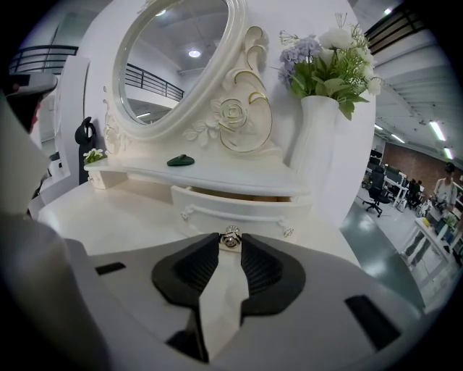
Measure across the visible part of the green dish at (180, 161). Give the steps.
Actual size ≈ 5.0 cm
Edges: (169, 160), (194, 160)
Apparent size = 194 - 169 = 25 px
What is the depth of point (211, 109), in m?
0.214
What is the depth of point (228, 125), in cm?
20.7
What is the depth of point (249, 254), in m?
0.087
